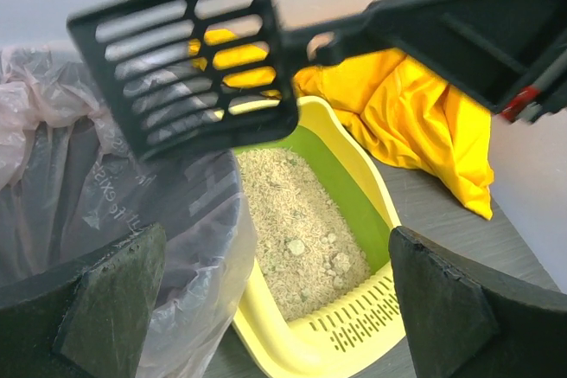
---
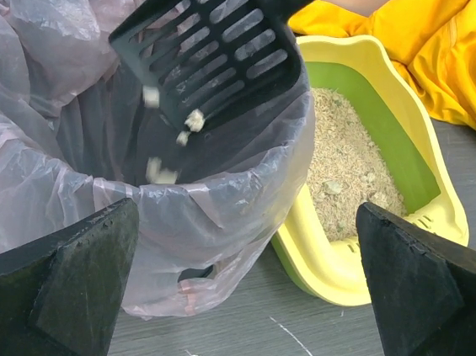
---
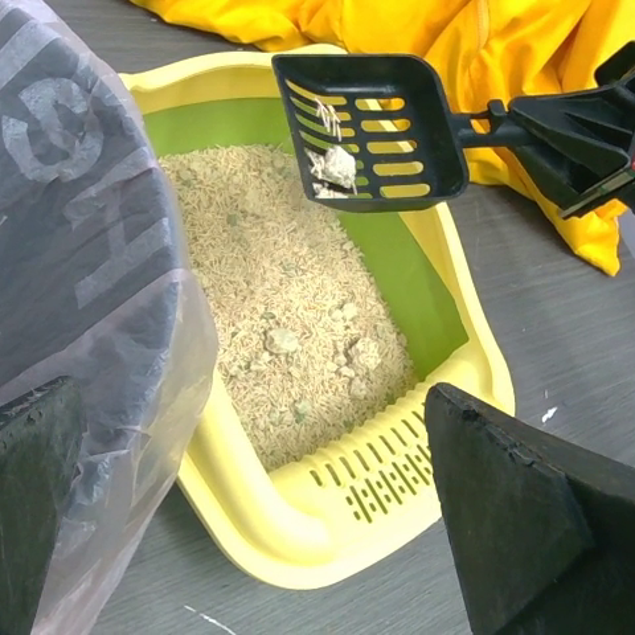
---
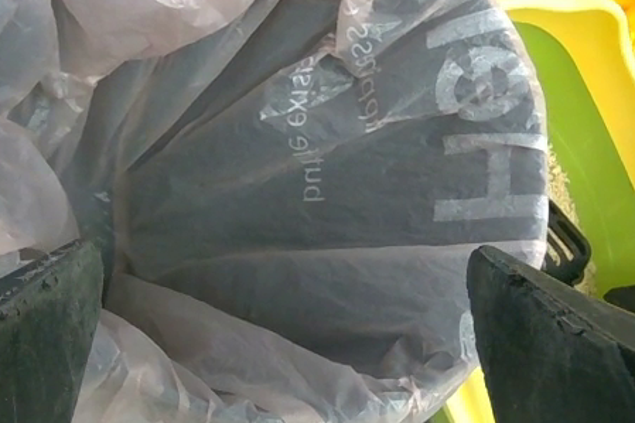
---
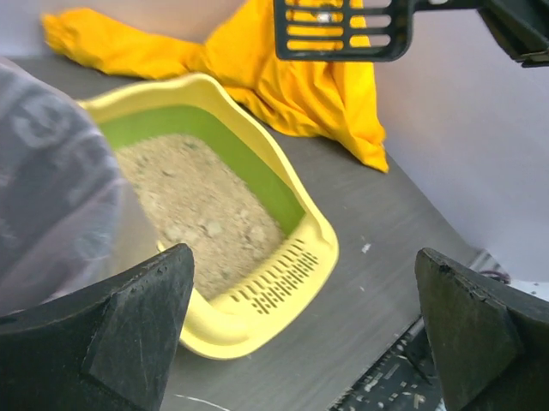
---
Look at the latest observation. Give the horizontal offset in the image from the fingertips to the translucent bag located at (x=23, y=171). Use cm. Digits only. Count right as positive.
-20.1
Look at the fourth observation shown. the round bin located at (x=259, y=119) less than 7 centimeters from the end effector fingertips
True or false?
false
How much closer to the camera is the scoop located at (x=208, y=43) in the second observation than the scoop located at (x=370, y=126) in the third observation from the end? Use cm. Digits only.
11.2
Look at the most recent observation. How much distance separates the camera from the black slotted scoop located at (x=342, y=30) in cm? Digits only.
30.6
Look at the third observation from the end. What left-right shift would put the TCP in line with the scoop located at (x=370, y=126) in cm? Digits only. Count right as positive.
7.0
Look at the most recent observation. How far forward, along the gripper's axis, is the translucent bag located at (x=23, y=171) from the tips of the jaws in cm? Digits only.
10.5
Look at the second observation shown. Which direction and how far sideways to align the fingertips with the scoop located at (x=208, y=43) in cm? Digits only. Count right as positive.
-2.7
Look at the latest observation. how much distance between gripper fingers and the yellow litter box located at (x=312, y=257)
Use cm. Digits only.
35.7
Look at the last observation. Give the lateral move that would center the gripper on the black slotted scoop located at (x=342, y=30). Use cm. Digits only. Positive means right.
3.0
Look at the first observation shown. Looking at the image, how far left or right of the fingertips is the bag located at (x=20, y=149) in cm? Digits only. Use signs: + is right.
-17.4
